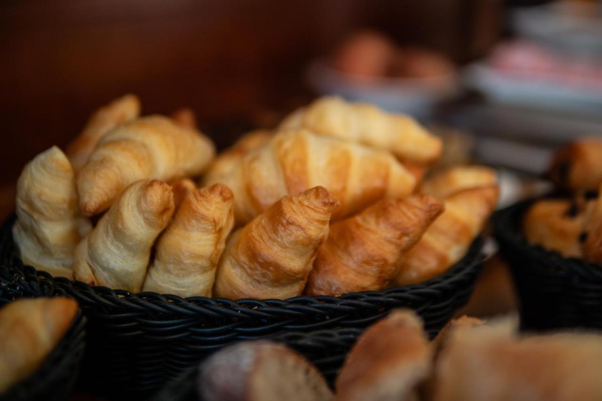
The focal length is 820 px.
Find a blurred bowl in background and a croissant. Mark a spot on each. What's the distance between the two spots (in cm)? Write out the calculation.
Blurred bowl in background: at (384, 89), depth ≈ 91.7 cm
Croissant: at (312, 171), depth ≈ 45.3 cm
Offset in the image plane ≈ 14.0 cm
Depth offset = 91.7 - 45.3 = 46.4 cm
Total distance = √(offset in the image plane² + depth offset²) = √(14.0² + 46.4²) = 48.5 cm
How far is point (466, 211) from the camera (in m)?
0.465
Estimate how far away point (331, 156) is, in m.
0.459
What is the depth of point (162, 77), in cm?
82.4
